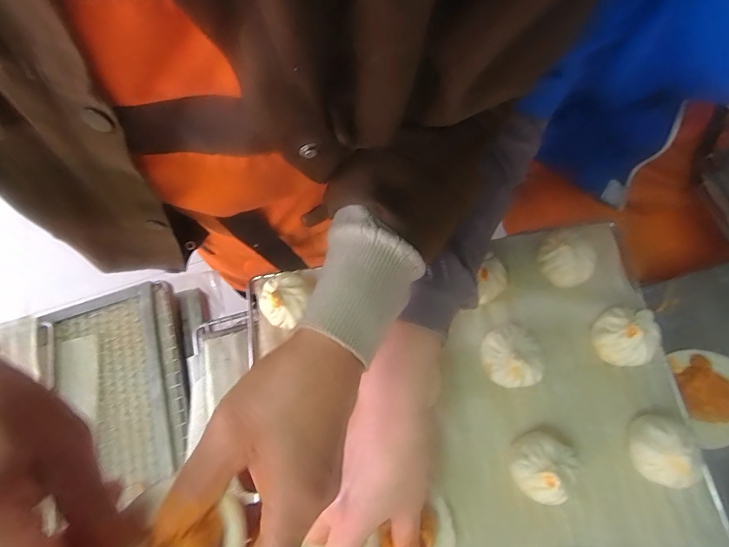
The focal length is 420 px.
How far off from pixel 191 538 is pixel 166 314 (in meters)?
0.331

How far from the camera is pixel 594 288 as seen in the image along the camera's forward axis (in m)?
0.407

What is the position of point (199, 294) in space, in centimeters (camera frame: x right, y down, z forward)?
(-20.8, 2.7, 52.7)

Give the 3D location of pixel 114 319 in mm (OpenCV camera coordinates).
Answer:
(-287, 53, 477)

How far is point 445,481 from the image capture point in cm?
36.4

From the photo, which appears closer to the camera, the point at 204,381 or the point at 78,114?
the point at 78,114

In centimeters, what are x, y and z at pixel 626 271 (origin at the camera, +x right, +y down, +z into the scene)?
(26.0, -0.2, 41.4)

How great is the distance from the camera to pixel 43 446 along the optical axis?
0.174m

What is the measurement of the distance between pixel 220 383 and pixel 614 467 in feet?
1.216

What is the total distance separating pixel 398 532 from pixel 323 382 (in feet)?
0.617

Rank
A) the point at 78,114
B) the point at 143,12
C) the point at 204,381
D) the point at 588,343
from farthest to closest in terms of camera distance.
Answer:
1. the point at 204,381
2. the point at 588,343
3. the point at 78,114
4. the point at 143,12

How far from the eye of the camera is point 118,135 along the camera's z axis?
211 millimetres

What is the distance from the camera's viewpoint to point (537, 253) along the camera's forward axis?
0.417 metres

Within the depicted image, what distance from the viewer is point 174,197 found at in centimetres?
27.4

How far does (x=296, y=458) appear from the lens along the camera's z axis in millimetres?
186

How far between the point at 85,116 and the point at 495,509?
0.400 metres

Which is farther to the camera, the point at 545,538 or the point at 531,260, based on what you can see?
the point at 531,260

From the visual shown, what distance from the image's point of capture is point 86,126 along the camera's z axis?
20.5 centimetres

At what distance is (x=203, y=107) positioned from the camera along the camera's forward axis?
0.224 meters

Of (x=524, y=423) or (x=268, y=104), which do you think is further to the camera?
(x=524, y=423)

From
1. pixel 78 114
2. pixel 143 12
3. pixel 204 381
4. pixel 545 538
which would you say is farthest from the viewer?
pixel 204 381

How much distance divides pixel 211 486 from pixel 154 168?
181mm

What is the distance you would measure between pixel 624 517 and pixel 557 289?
7.82 inches
